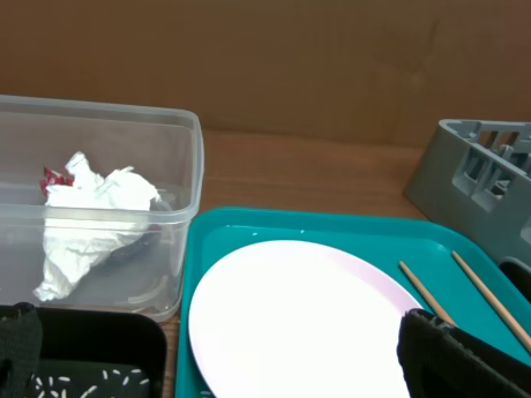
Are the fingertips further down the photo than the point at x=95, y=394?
No.
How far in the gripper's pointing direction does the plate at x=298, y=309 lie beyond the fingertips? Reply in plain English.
Ignoring sideways offset, the plate at x=298, y=309 is ahead of the fingertips along the gripper's pointing direction by 16.0 cm.
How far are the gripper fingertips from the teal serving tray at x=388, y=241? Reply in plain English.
The distance separating the teal serving tray at x=388, y=241 from the fingertips is 35.6 cm.
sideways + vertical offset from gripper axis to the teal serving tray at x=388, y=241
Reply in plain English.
In the gripper frame, pointing the fingers straight at the teal serving tray at x=388, y=241 calls for a shift of 18.0 cm right and 15.3 cm down.
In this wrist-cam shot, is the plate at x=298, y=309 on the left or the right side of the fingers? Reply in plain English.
Relative to the gripper, the plate at x=298, y=309 is on the right.
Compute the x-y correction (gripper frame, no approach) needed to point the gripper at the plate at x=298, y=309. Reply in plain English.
To line the gripper up with the plate at x=298, y=309 in its own frame, it should move 6.3 cm right and 14.7 cm down.
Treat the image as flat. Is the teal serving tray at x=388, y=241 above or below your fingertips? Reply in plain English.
In the image, the teal serving tray at x=388, y=241 is above the fingertips.
